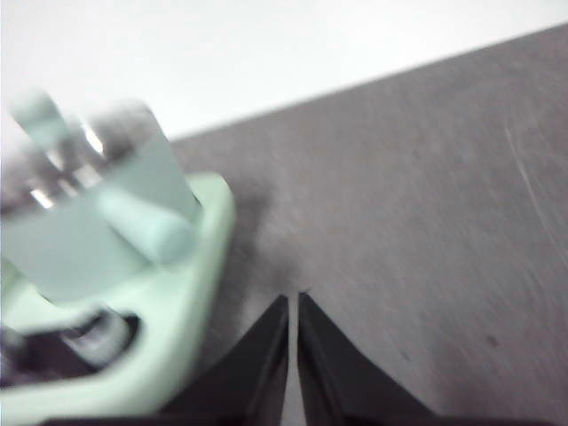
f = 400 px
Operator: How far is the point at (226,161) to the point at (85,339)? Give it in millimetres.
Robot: 385 millimetres.
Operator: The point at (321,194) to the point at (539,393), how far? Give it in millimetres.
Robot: 274 millimetres.
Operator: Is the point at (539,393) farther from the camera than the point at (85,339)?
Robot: Nope.
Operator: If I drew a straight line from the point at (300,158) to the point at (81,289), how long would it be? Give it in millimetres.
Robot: 314 millimetres.
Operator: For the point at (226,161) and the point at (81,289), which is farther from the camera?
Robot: The point at (226,161).
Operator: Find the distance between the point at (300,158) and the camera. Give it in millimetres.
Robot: 531 millimetres.
